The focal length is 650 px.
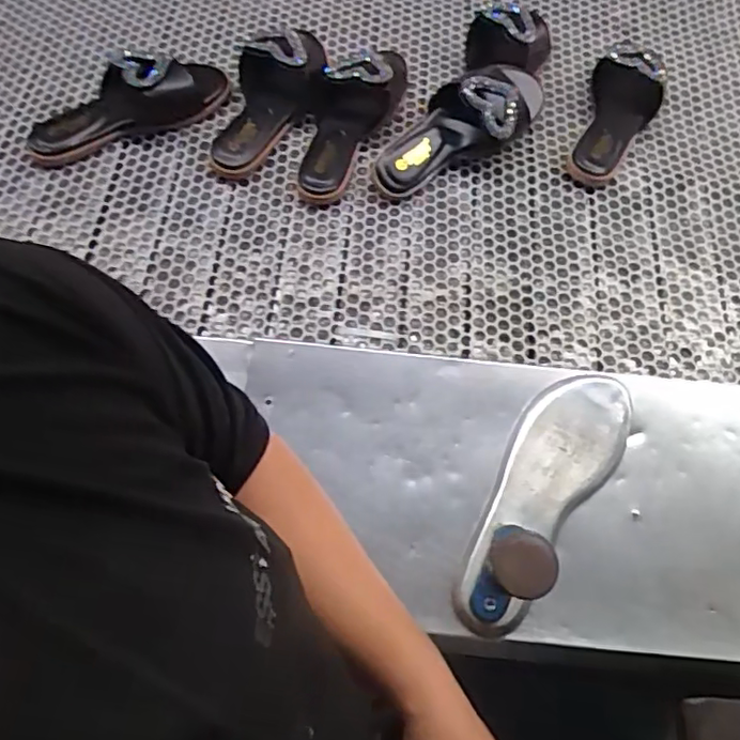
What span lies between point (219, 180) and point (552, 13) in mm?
544

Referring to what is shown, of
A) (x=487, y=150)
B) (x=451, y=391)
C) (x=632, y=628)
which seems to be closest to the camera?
(x=632, y=628)

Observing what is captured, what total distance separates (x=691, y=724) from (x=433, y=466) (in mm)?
293

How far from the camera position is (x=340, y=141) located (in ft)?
2.534

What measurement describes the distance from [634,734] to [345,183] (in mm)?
601

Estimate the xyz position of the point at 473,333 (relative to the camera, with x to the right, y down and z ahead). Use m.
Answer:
(0.105, -0.038, 0.665)

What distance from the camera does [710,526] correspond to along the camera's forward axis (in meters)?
0.565

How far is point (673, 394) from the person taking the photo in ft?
2.017

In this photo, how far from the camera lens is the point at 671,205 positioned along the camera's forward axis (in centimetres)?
75.3

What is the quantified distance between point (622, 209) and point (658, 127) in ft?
0.455

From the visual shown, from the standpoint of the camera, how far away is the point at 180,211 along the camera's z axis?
726 millimetres

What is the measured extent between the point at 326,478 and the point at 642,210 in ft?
1.573

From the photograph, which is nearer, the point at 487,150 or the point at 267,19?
the point at 487,150

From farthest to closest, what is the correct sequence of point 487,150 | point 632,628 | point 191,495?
point 487,150
point 632,628
point 191,495

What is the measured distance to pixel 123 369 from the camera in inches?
10.89

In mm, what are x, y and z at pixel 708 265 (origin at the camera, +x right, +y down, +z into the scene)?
(370, -114, 715)

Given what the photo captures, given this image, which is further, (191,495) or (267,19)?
(267,19)

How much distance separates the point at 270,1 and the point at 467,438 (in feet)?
2.694

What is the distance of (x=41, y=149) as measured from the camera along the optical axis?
730 mm

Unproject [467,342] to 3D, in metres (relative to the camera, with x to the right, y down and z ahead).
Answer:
(0.099, -0.028, 0.661)

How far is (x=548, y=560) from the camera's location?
0.453 metres

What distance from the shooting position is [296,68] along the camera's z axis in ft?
2.537

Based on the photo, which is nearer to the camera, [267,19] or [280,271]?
[280,271]
